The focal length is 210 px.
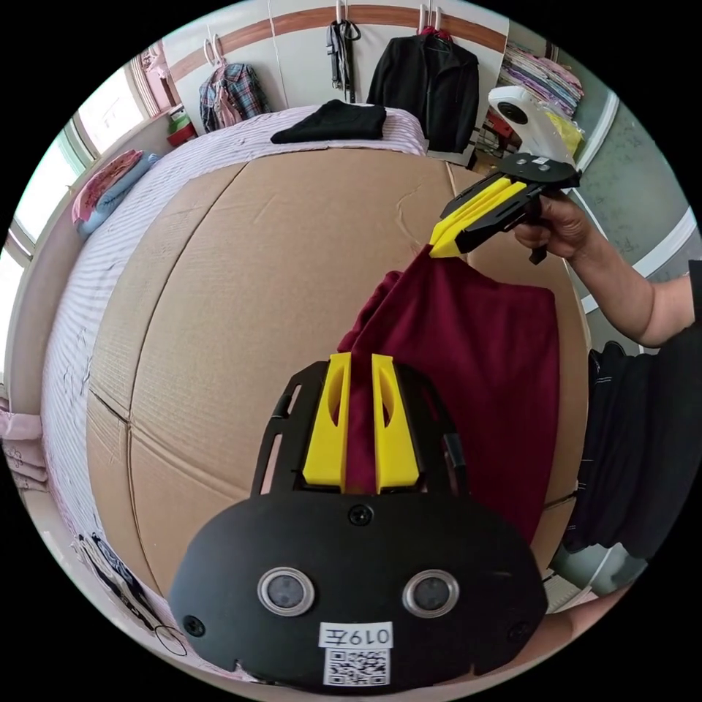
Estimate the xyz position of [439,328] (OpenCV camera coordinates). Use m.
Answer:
(0.140, -0.048, 0.329)

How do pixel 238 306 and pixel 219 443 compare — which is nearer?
pixel 219 443

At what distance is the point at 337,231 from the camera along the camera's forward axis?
0.423 m

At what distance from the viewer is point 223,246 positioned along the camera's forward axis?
1.433ft

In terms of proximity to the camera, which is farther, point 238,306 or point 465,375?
point 238,306

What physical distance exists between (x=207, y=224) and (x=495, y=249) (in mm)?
832

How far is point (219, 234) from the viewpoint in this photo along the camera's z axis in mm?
451

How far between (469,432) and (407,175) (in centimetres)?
71.4

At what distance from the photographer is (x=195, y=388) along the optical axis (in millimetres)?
349

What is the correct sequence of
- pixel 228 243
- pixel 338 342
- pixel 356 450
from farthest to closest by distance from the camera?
pixel 228 243 → pixel 338 342 → pixel 356 450

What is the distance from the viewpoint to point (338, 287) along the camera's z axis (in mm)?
386

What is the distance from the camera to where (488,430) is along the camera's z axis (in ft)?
0.969

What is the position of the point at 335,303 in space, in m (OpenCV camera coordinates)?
(-0.038, -0.100, 0.378)

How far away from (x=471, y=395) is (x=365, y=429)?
18.2 centimetres

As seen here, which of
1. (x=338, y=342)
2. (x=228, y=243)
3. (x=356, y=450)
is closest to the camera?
(x=356, y=450)

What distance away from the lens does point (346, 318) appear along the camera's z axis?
14.53 inches

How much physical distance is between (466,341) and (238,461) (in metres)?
0.460

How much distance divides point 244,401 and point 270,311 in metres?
0.180

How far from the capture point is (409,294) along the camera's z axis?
13.30 inches

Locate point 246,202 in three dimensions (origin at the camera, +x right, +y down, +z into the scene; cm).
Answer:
(-33.7, -47.7, 48.0)

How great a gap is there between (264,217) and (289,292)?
0.284 metres

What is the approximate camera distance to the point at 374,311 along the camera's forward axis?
346mm

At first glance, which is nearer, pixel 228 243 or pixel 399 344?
pixel 399 344
